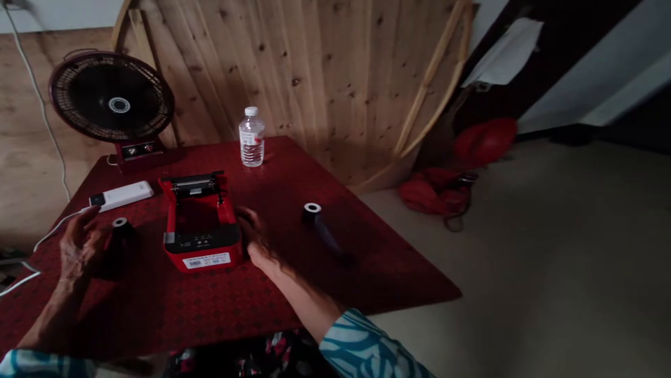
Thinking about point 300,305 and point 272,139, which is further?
point 272,139

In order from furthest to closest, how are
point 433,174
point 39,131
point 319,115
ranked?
point 433,174 → point 319,115 → point 39,131

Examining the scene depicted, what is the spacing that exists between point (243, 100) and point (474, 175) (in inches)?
59.70

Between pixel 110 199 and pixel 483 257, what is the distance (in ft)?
5.83

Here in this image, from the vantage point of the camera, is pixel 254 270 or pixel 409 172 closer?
pixel 254 270

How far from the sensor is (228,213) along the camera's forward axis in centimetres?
37.2

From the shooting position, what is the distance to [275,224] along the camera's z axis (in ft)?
1.52

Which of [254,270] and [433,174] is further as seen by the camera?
[433,174]

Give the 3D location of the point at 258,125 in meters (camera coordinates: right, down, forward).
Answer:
(-0.182, -0.218, 0.547)

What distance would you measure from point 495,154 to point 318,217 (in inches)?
99.13

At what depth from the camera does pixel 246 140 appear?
1.816ft

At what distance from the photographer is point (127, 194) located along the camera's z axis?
0.40 meters

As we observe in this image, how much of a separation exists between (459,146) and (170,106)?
2152mm

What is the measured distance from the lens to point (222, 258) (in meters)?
0.33

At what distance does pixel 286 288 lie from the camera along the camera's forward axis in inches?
13.46

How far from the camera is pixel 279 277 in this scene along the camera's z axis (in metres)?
0.34

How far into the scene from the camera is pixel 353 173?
152.9cm

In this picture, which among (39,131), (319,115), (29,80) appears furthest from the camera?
(319,115)

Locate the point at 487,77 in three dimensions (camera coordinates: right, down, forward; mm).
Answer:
(778, -845, 1715)

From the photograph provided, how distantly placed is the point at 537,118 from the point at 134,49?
10.064 ft

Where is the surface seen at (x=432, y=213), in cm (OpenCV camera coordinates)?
(50.8, 18.4, 174.7)

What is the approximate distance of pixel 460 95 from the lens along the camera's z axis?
1.81m

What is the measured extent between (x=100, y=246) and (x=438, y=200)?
5.624 ft
